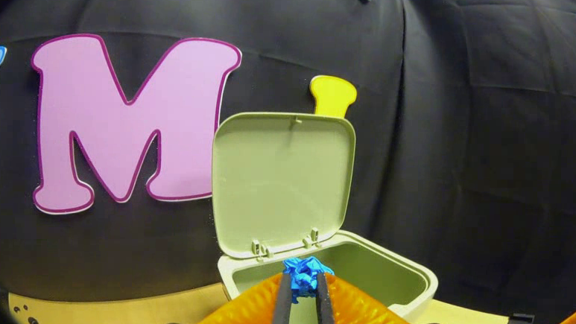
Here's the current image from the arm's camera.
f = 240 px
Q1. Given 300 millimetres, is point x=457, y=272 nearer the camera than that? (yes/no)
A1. no

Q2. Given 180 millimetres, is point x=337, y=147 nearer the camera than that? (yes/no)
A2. no

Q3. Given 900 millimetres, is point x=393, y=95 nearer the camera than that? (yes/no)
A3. yes

